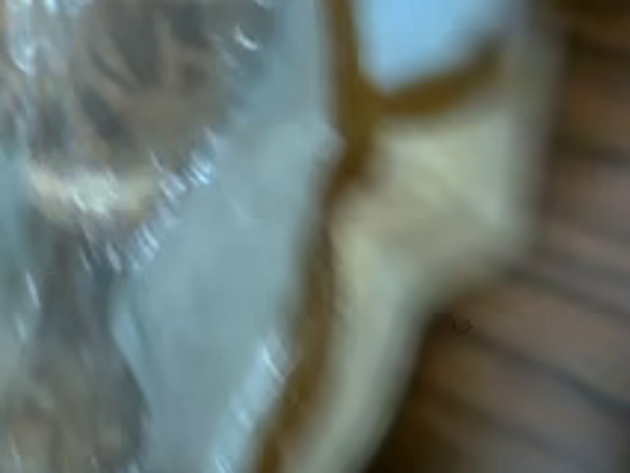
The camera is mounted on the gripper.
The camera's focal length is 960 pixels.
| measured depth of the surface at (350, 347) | 91 mm |
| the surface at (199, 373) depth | 104 mm |
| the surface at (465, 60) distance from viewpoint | 87 mm |
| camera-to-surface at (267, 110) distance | 93 mm |
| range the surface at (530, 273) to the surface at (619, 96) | 21 mm |
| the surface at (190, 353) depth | 104 mm |
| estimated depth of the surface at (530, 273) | 114 mm |
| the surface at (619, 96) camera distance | 105 mm |
